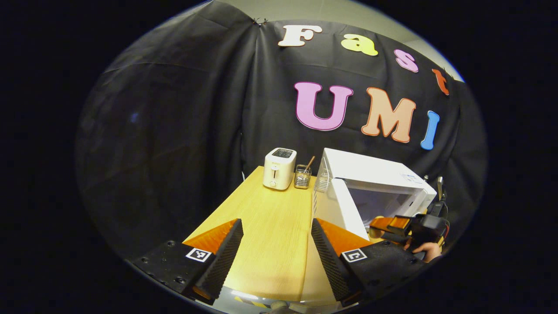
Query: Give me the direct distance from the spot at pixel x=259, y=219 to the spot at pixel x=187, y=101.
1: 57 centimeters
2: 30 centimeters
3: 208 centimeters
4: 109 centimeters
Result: 1: 57 centimeters
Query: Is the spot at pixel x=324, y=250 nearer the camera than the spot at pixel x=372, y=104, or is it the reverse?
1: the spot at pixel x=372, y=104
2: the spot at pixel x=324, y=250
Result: 2: the spot at pixel x=324, y=250
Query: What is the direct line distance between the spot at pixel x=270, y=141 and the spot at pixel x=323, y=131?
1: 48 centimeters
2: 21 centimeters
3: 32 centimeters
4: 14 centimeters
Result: 3: 32 centimeters
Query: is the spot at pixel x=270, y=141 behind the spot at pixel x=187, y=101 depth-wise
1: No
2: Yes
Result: 2: Yes
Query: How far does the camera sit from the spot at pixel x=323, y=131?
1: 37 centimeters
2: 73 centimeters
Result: 2: 73 centimeters
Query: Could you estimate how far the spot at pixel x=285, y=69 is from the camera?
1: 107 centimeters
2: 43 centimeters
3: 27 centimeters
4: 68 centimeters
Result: 4: 68 centimeters
